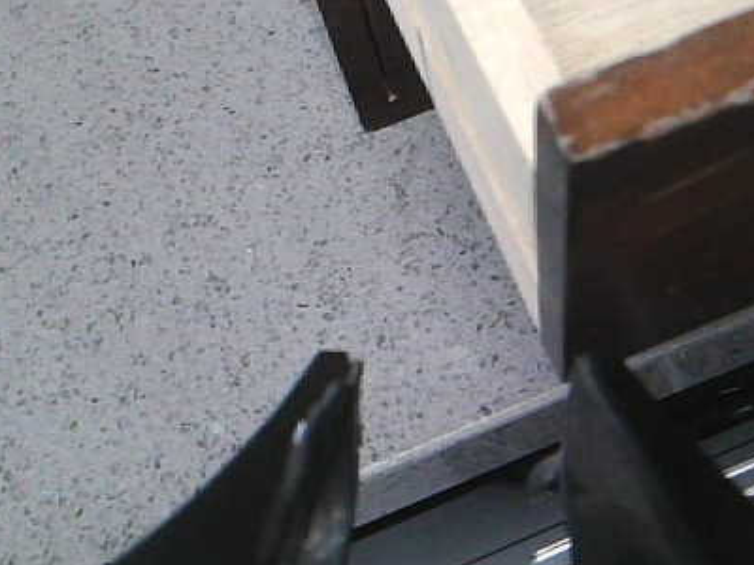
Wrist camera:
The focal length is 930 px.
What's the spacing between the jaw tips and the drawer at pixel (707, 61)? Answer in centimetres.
About 5.4 centimetres.

